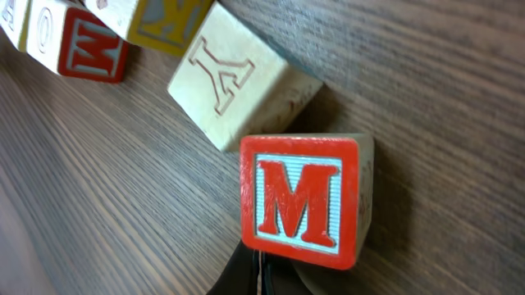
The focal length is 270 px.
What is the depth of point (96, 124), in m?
0.15
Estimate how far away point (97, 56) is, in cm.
12.3
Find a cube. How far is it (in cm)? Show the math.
Location: (307, 172)
Edges: (307, 135), (307, 261)
Apparent span = 261 - 135 = 126 px
Real span ≈ 3.0 cm
Depth = focal length * real span / apparent span = 270 * 3.0 / 126 = 6.4 cm
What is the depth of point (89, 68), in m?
0.12
